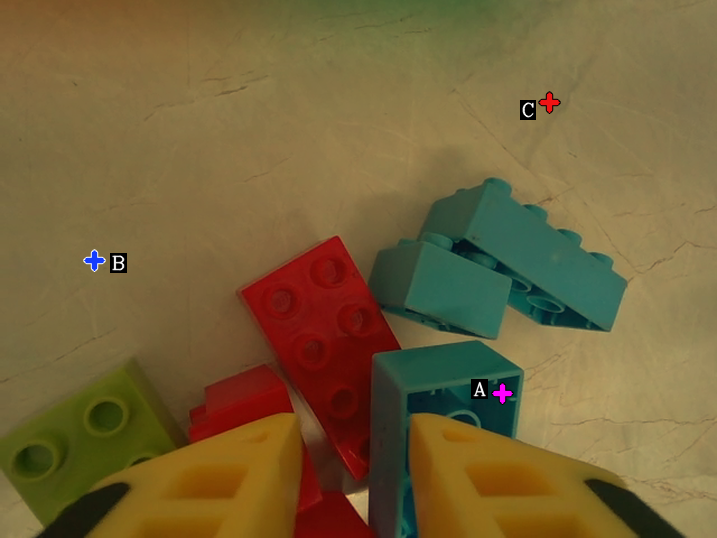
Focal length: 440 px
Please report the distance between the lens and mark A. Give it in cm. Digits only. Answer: 10.5
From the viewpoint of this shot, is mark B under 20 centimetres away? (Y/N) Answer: Y
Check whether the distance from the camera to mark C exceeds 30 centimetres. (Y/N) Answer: N
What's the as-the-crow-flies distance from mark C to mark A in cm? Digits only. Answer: 13.1
